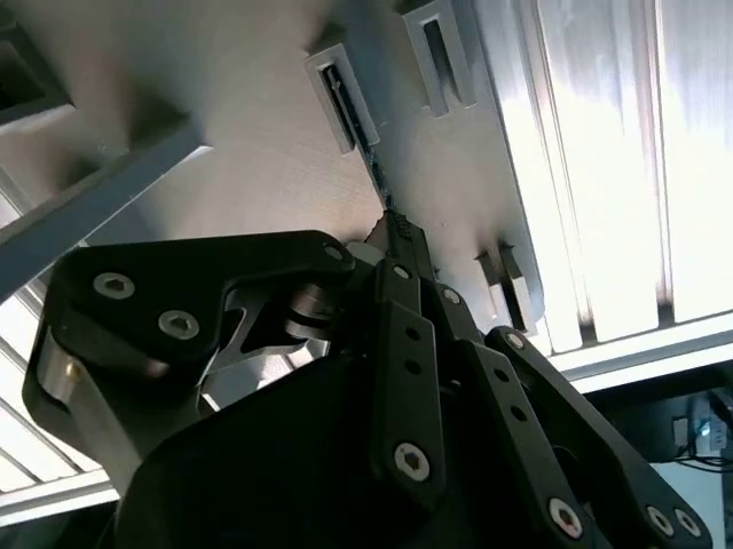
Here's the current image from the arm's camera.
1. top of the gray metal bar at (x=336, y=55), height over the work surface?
It reaches 2.5 centimeters.
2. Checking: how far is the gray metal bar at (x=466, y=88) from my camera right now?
Depth: 15.1 centimeters.
